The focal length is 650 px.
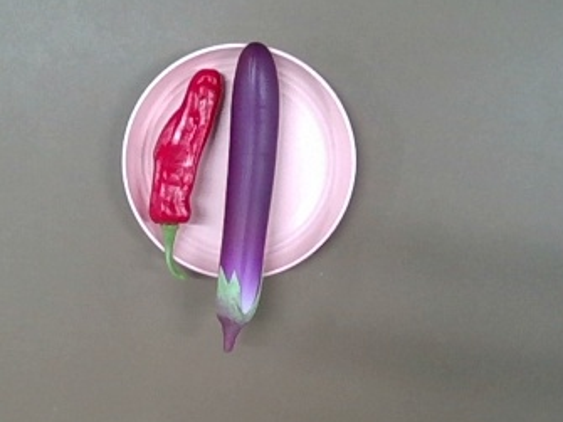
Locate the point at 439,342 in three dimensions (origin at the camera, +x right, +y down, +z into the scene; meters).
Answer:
(0.145, 0.121, 0.604)

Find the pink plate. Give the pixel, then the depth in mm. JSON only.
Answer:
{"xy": [321, 168], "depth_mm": 571}

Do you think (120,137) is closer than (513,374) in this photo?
Yes

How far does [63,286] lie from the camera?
1.928 feet

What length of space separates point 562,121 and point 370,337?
25.0 centimetres

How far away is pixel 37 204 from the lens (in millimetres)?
577

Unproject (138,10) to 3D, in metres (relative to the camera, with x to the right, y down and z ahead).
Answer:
(-0.122, -0.170, 0.560)

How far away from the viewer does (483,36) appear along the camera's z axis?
57.2 cm

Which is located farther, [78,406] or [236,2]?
[78,406]

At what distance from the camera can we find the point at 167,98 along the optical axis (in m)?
0.56

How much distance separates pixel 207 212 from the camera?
1.900 feet

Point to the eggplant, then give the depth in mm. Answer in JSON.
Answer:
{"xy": [246, 175], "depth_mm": 532}

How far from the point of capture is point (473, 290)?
1.965ft

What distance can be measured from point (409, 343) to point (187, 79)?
1.015 feet

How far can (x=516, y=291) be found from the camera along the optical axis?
1.969 feet

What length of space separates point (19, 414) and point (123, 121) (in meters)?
0.30

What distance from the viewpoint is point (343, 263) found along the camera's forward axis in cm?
59.2

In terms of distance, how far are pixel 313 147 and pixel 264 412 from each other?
0.829ft
